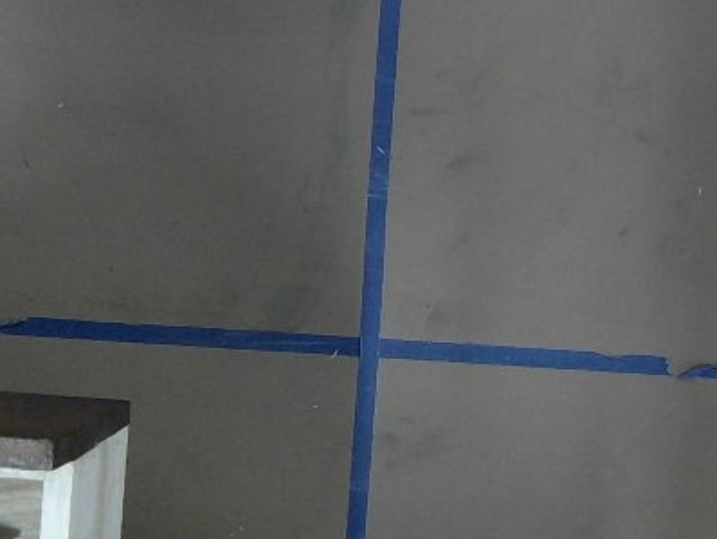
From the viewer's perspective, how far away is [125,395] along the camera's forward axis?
0.428 meters

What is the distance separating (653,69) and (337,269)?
0.184 meters

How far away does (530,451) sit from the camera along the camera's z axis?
428 millimetres

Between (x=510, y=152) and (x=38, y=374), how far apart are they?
26.3 cm

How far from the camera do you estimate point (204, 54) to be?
41.3 cm

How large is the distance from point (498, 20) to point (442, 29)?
0.091ft

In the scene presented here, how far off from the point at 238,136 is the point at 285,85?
0.034 m

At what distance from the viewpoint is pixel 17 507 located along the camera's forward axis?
311mm

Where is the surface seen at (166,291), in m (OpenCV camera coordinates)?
(-0.096, 0.011, 0.423)

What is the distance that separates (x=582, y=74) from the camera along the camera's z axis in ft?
1.348

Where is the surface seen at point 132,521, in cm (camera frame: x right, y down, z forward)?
(-11.7, 13.1, 43.4)

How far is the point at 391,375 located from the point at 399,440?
1.34 inches

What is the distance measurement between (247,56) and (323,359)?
0.155 meters

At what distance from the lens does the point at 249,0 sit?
0.410 m

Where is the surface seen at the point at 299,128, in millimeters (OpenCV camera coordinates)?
(-29, -69, 415)

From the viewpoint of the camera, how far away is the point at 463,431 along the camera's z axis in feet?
1.402

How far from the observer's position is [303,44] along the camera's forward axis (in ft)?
1.350

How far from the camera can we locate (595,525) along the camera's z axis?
1.413 ft
